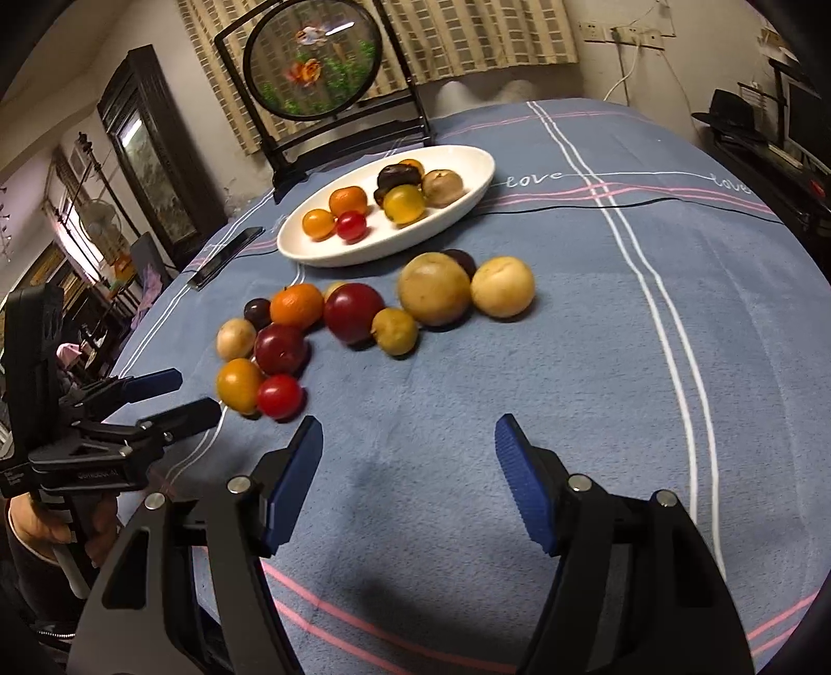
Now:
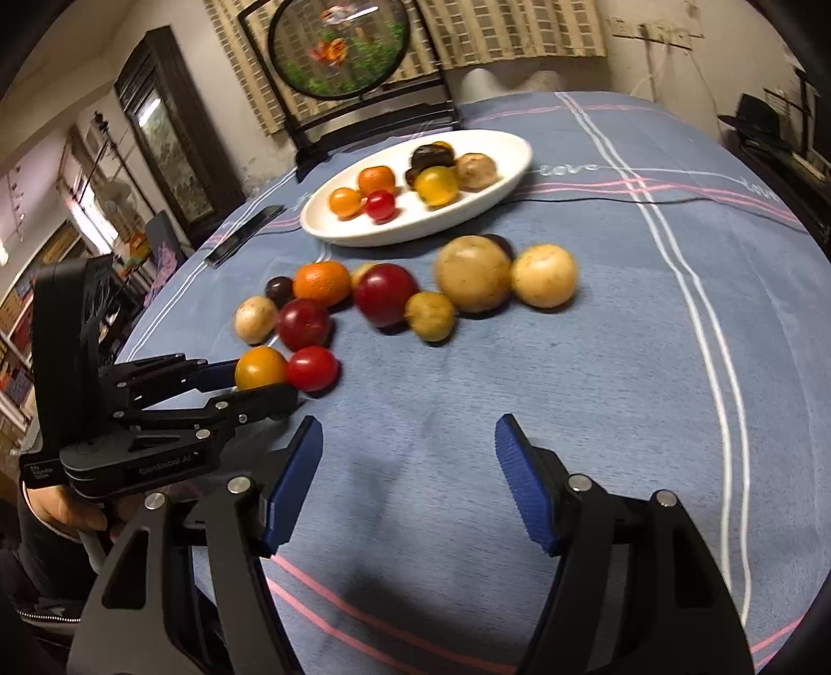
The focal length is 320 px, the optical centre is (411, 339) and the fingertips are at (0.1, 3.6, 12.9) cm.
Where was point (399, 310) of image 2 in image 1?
[365, 327]
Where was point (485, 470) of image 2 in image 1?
[446, 473]
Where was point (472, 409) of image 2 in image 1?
[435, 418]
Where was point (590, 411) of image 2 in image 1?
[547, 414]
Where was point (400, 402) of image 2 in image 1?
[368, 414]
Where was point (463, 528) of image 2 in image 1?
[425, 528]
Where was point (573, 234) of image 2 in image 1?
[535, 244]
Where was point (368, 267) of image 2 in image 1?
[336, 287]
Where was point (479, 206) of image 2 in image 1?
[444, 222]
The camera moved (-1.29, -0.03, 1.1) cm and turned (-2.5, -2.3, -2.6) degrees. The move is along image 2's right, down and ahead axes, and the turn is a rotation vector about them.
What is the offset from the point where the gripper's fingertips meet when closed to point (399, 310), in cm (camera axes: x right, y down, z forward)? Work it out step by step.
In image 1: (365, 327)
Lens distortion: small
Corrected for the turn = (365, 327) rotated by (2.5, 2.3, 2.6) degrees = (379, 311)
Disparity in x = 379 − 399 = -20 px
Pixels from centre = 379 − 411 = -32 px
Depth = (focal length × move right − pixels from centre × move ahead) ÷ disparity = (320 × (-1.29) − (-32) × 1.1) ÷ (-20) = (-412.8 − (-35.2)) ÷ (-20) = -377.6 ÷ (-20) = 18.9 cm
Right of the camera = (x − centre x) × depth ÷ focal length = (399 − 411) × 18.9 ÷ 320 = -0.7 cm
Down from the camera = (y − centre y) × depth ÷ focal length = (310 − 339) × 18.9 ÷ 320 = -1.7 cm
Offset = (right, down, depth) − fingertips = (-0.7, -1.7, 18.9) − (0.1, 3.6, 12.9) = (-0.8, -5.3, 6.0) cm
Would closing now pinch that exact spot? no
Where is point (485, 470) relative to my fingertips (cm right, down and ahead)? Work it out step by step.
In image 1: (446, 473)
Lens distortion: too large to triangulate
Estimated depth ≈ 12.7 cm
Right of the camera ≈ 3.2 cm
Down from the camera ≈ 5.6 cm
Offset = (right, down, depth) − fingertips = (3.2, 5.6, 12.7) − (0.1, 3.6, 12.9) = (3.1, 2.0, -0.2) cm
Would closing now pinch that exact spot? no
